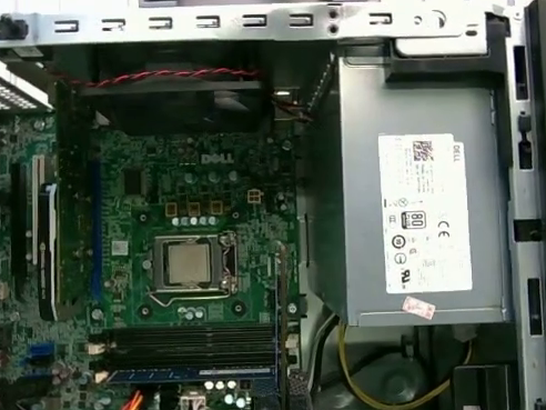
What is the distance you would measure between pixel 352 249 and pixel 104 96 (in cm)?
14.4

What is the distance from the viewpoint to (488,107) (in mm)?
226

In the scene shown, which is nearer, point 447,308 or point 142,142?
point 447,308

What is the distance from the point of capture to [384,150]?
221 millimetres

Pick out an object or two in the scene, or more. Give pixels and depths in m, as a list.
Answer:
- motherboard (120, 199): 0.351 m
- socket (189, 261): 0.346 m

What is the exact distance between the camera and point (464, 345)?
29.3 centimetres

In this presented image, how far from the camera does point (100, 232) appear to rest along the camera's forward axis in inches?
13.61

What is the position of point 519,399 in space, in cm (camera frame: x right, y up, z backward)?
(11.9, -9.4, -21.4)

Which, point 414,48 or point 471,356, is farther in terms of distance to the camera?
point 471,356

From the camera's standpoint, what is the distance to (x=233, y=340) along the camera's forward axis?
0.344 metres

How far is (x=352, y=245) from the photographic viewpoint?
21.8 centimetres

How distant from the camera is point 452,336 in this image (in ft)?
1.027

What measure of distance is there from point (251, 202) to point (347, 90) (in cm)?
14.7

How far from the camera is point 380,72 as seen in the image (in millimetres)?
224

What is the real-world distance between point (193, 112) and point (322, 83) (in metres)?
0.078

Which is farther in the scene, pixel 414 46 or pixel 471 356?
pixel 471 356

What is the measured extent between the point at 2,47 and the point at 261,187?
204 millimetres

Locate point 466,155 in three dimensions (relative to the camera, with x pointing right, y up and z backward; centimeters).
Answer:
(9.6, 2.5, -22.3)
